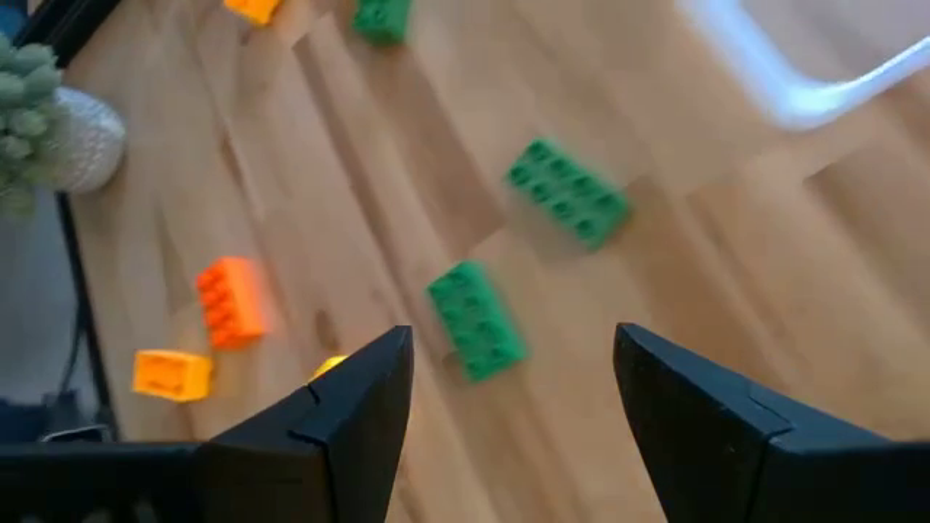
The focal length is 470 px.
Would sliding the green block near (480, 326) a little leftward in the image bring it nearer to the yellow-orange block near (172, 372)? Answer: Yes
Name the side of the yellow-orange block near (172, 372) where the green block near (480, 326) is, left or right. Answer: Right
